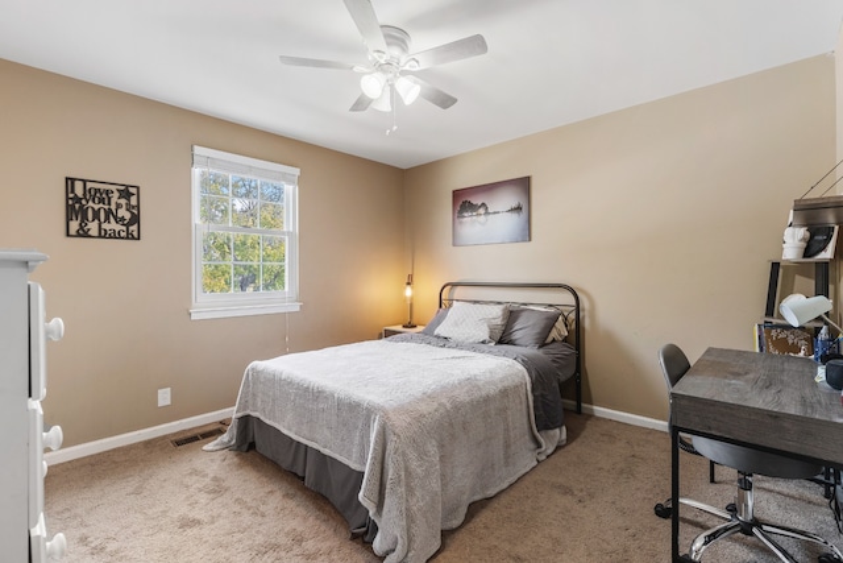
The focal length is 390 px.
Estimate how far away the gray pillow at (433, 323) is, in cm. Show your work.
Edges: (444, 308), (426, 335)
Physical span ≈ 31.4 cm
Span in the image = √((444 − 426)² + (335 − 308)²) = 32 px
Distance = focal length × physical span ÷ span in the image = 390 × 31.4 ÷ 32 = 382.7 cm
